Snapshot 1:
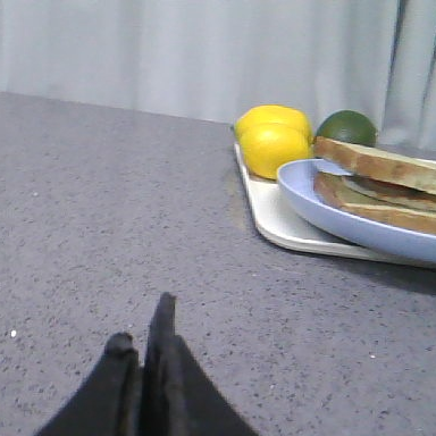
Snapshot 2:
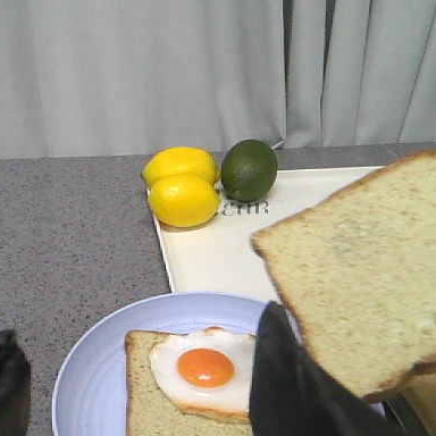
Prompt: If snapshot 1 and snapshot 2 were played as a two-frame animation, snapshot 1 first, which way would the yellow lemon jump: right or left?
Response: left

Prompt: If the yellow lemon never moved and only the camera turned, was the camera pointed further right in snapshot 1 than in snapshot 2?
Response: no

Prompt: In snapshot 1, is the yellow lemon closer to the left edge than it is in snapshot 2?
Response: no

